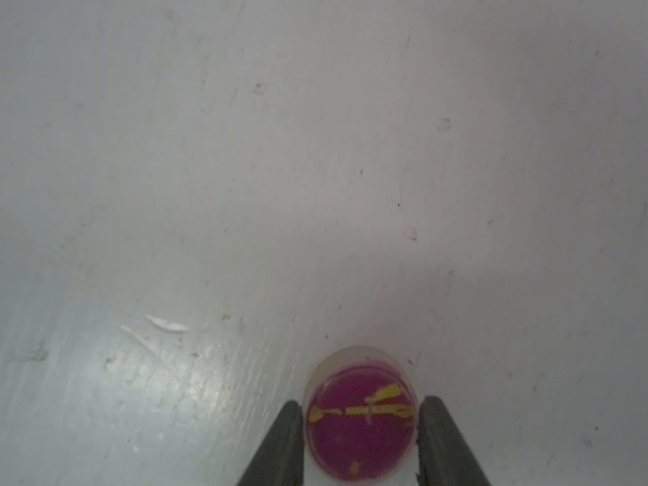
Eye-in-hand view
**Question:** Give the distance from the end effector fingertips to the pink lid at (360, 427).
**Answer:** About 13 millimetres

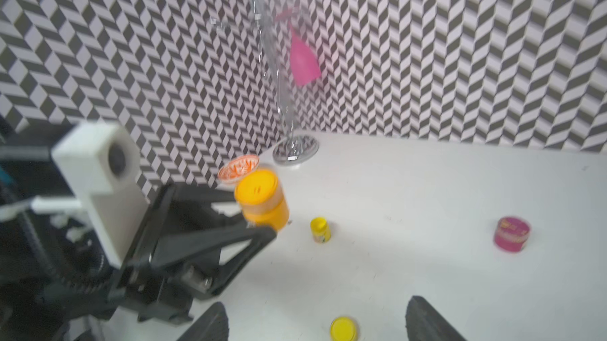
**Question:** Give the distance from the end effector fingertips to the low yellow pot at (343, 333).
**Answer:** About 219 millimetres

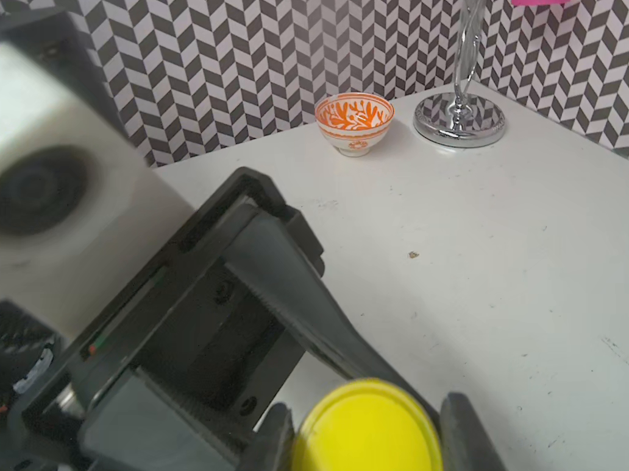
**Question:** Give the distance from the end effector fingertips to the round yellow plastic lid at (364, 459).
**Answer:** About 12 millimetres

